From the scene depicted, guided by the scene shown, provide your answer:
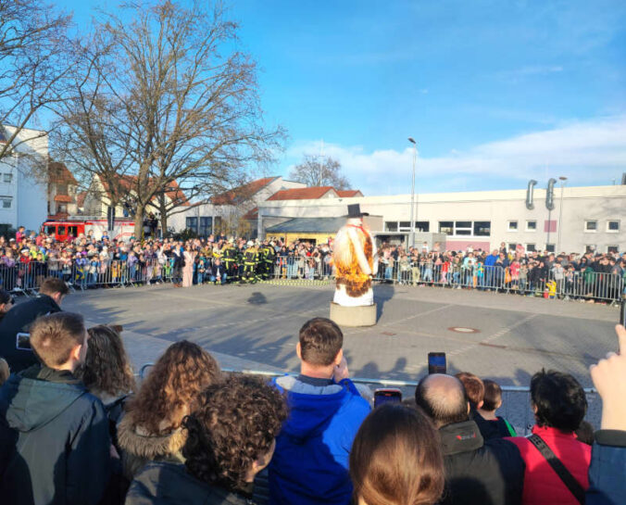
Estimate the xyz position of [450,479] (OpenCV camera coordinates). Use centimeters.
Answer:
(67, 111, 237)

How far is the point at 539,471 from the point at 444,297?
1565cm

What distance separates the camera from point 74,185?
25.0 meters

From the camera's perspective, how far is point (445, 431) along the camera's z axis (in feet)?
8.09

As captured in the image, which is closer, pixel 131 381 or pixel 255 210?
pixel 131 381

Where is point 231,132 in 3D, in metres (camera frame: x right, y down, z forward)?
(-4.33, -6.36, 25.61)

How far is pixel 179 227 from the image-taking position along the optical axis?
58750 mm

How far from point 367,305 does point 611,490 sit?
10.6 metres

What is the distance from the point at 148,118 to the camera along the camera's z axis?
24125 mm

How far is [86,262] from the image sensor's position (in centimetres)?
1703

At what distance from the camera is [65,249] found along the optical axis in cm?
1688

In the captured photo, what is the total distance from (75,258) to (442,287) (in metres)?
14.4

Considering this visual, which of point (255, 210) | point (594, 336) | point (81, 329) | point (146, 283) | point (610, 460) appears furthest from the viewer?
point (255, 210)

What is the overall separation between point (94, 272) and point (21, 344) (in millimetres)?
14298

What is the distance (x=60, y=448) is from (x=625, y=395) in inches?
96.1

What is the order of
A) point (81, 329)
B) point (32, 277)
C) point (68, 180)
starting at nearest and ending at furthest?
point (81, 329) < point (32, 277) < point (68, 180)

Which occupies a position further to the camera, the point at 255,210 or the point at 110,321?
the point at 255,210

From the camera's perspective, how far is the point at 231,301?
15.4 meters

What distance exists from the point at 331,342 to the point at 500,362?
671 centimetres

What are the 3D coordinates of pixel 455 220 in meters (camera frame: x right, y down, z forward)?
(9.85, -2.18, 33.56)

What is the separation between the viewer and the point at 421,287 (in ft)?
68.2

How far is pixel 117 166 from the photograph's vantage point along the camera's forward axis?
25.0m

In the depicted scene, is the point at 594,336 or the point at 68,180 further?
the point at 68,180
